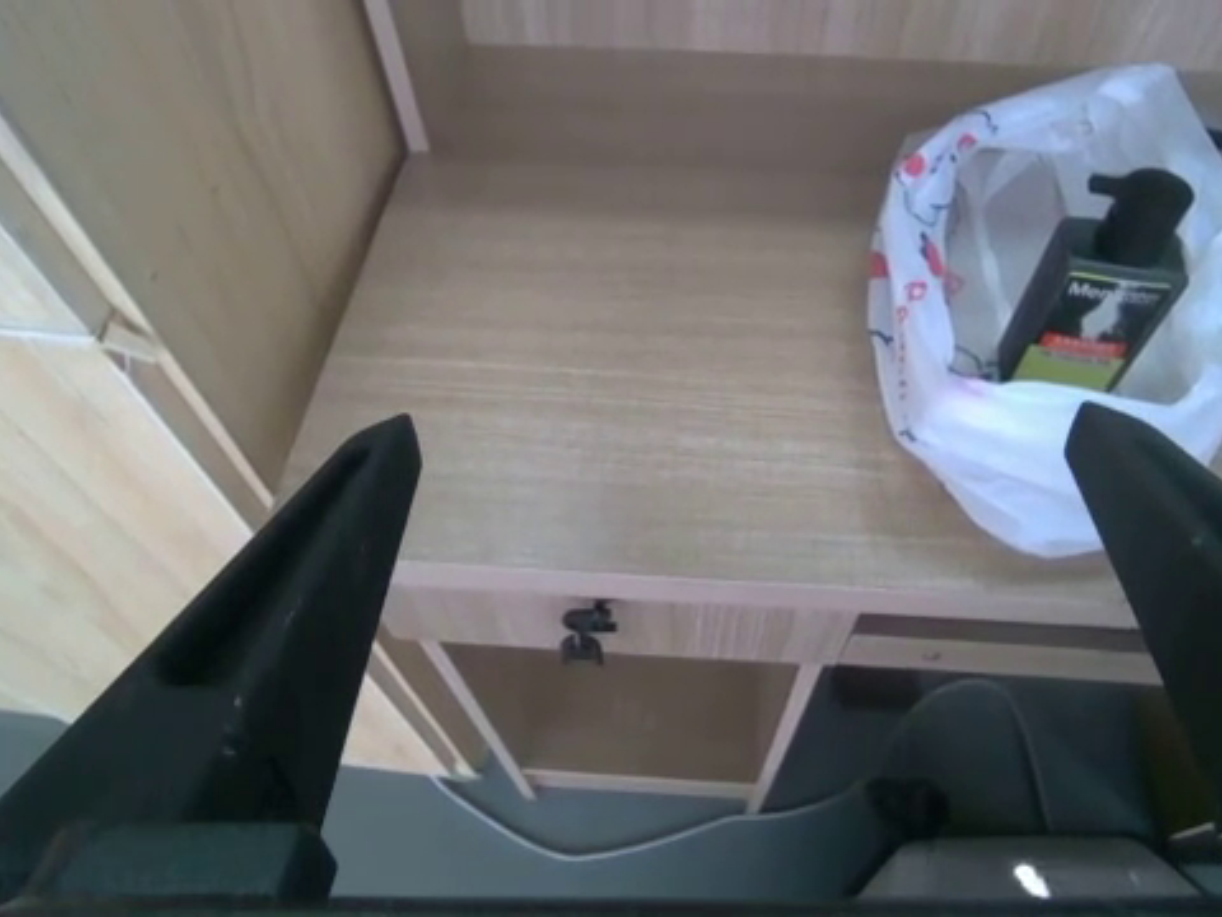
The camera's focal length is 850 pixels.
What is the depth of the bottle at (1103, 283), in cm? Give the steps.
Real size ~ 6.4 cm
Endpoints: (1045, 255), (1164, 314)
Size in the image = sqrt((1164 - 1045)**2 + (314 - 255)**2) = 133 px
Depth = focal length * real size / size in the image = 850 * 6.4 / 133 = 40.9 cm
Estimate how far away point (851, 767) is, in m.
1.04
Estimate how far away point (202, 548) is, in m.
0.51
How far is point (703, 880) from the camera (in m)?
0.98
